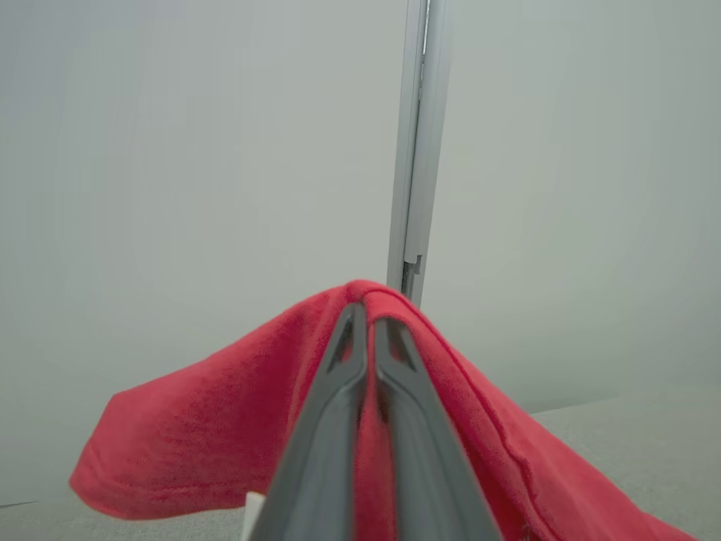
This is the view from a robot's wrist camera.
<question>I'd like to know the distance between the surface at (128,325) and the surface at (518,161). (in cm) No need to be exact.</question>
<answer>~67 cm.</answer>
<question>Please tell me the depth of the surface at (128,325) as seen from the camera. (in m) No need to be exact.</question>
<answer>~0.55 m.</answer>
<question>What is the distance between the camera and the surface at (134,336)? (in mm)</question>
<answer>~559 mm.</answer>
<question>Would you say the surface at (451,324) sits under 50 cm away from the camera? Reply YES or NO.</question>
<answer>NO.</answer>
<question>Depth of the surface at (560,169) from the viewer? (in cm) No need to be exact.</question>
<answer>~63 cm.</answer>
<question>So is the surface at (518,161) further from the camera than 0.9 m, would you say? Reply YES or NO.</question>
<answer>NO.</answer>
